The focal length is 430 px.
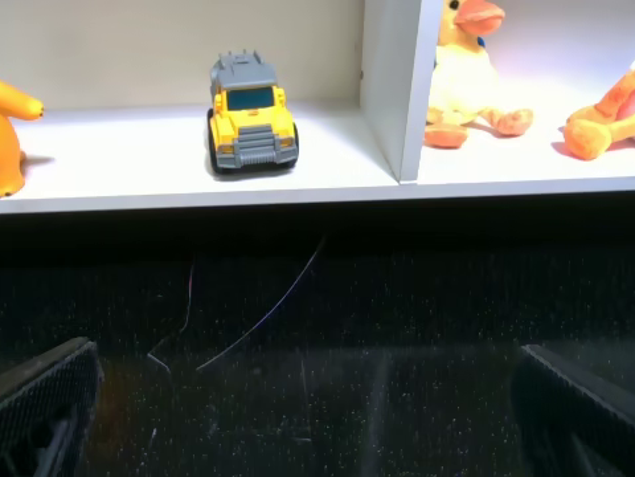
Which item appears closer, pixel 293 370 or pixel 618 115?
pixel 293 370

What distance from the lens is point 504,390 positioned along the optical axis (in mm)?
286

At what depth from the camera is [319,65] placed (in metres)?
0.446

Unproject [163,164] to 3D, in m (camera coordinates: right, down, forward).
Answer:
(-0.124, -0.059, 0.333)

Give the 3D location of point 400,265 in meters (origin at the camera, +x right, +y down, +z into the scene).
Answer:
(0.073, 0.024, 0.393)

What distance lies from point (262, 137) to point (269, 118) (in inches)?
0.62

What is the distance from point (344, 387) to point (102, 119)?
0.349 metres

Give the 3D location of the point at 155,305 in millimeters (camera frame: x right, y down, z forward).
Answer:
(-131, 54, 334)

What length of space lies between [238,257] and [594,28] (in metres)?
0.425

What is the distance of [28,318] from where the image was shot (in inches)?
12.40

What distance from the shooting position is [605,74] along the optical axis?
47.6 cm

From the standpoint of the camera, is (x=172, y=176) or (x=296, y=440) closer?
(x=296, y=440)

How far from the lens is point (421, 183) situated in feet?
1.086

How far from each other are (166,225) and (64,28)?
0.717 feet

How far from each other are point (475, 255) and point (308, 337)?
0.615ft

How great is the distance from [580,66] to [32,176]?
1.766ft

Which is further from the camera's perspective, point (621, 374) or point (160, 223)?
point (160, 223)

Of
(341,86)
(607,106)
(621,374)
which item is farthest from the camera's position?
(341,86)

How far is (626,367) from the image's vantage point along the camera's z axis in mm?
310

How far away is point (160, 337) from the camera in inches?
12.08

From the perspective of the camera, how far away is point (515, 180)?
1.133ft

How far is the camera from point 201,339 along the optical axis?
1.008 feet

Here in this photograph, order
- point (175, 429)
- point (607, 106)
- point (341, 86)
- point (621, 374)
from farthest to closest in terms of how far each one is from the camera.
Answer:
point (341, 86) > point (607, 106) > point (621, 374) > point (175, 429)
